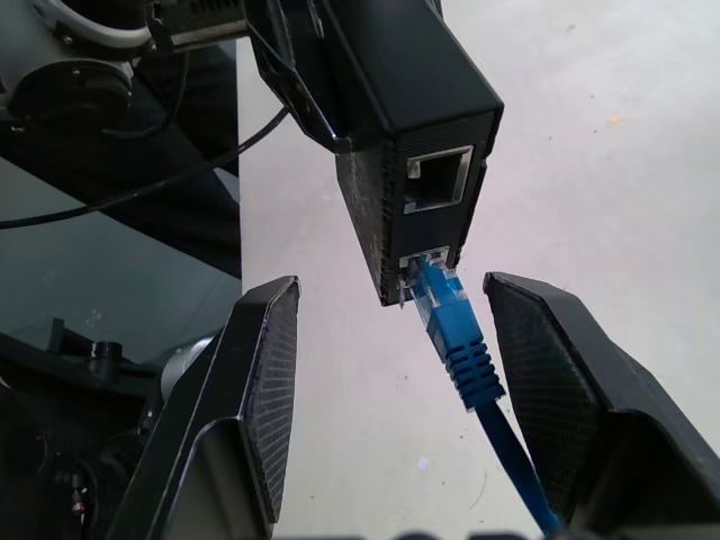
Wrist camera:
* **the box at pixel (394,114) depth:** 73 mm
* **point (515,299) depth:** 90 mm
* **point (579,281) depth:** 217 mm
